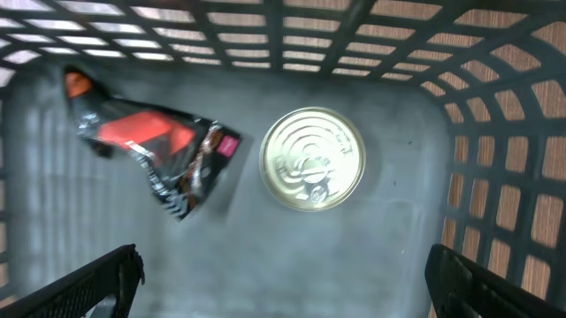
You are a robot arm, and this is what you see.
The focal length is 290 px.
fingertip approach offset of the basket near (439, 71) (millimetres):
118
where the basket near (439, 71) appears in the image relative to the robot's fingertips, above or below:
above
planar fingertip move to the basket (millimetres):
100 to the right, then 43 up
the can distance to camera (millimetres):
209
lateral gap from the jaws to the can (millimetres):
22 to the right
